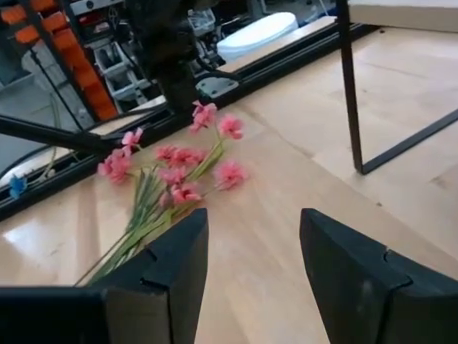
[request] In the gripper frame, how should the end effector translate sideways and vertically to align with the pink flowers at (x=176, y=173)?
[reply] 2.3 inches left and 2.9 inches down
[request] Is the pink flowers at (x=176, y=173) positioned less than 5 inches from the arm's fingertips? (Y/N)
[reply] N
